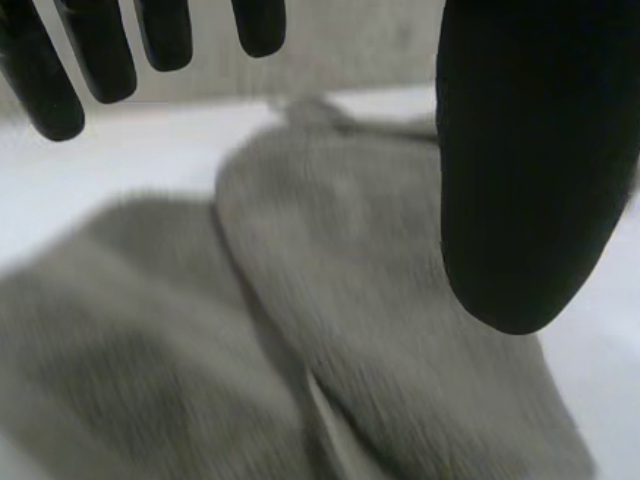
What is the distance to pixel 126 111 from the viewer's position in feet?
2.160

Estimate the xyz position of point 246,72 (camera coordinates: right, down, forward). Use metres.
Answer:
(-0.091, -0.207, 0.697)

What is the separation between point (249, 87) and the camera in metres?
0.706

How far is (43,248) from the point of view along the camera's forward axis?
41.7 cm

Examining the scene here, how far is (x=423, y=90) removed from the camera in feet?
2.552

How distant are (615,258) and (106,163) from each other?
17.81 inches

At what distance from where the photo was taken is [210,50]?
668 mm

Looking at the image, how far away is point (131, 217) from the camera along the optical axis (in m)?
0.458

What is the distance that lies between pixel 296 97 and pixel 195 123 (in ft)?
0.501

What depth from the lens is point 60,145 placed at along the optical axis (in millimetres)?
572

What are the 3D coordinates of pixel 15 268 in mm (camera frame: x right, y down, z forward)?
(-218, 21, 392)

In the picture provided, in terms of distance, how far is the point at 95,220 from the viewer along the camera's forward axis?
453 mm

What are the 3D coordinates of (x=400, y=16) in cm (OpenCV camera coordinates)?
(10.2, -28.7, 74.2)

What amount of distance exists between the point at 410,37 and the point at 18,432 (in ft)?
2.168

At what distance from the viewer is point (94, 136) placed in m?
0.599
